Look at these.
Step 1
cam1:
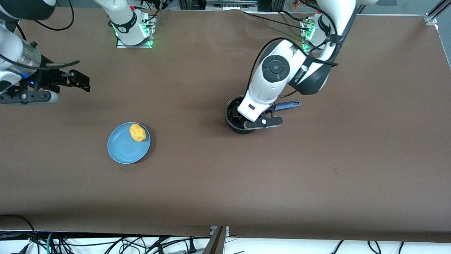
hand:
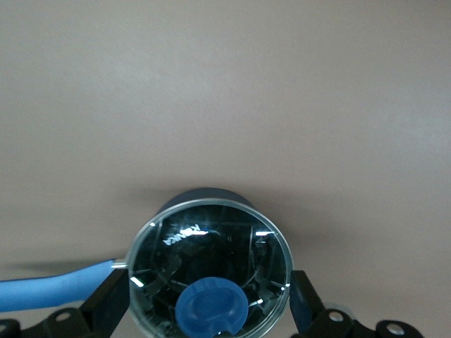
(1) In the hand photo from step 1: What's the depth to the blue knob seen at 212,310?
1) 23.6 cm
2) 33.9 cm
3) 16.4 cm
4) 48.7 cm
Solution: 1
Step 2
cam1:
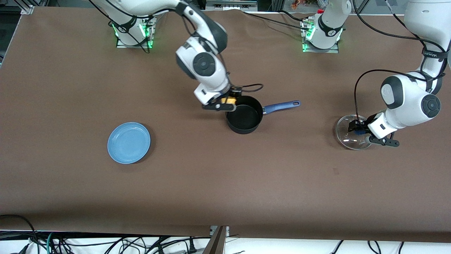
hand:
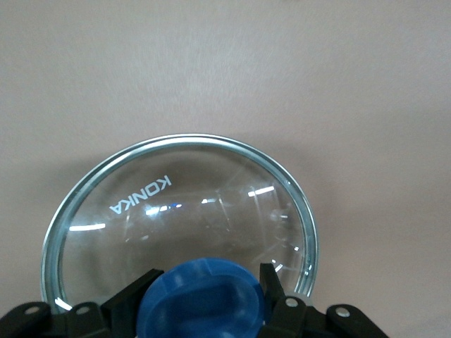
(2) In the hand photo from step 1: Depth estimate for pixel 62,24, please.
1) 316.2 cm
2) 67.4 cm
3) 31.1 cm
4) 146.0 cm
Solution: 3
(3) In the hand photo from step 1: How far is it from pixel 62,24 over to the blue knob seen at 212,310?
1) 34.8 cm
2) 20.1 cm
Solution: 1
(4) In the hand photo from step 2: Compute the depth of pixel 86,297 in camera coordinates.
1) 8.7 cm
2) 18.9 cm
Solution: 2
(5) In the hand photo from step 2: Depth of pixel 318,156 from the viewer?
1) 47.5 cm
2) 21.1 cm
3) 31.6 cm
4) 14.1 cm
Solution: 2
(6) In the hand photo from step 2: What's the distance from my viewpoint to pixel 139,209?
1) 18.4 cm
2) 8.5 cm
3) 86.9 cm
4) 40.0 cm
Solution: 1
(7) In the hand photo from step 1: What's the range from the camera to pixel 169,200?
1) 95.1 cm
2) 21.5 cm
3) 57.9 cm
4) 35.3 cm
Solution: 4
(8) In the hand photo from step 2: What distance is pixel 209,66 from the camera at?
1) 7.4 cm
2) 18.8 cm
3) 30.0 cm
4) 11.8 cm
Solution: 2
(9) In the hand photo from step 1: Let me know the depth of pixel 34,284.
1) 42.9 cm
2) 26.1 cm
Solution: 2
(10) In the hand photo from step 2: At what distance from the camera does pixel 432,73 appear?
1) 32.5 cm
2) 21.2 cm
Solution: 2
